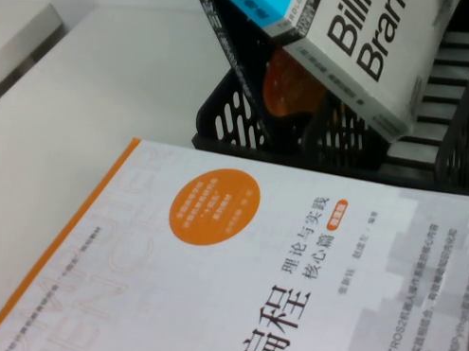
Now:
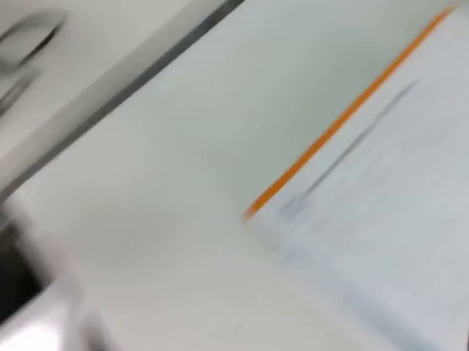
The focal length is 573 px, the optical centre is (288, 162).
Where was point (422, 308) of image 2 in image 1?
out of view
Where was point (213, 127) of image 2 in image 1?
out of view
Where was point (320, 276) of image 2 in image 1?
out of view
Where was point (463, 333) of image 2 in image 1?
out of view
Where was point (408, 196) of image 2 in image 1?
out of view
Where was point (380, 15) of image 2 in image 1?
[97, 143]
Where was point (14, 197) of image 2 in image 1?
out of view
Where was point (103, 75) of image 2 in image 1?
out of view
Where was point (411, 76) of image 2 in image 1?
[97, 220]
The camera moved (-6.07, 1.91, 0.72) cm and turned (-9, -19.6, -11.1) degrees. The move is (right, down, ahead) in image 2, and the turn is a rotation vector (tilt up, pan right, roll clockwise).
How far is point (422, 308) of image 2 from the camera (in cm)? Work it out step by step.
Same point in image 1: out of view, so can't triangulate
Depth by eye ≈ 23.7 cm
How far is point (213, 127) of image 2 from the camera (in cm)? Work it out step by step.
Same point in image 1: out of view, so can't triangulate
Depth by eye ≈ 53.0 cm
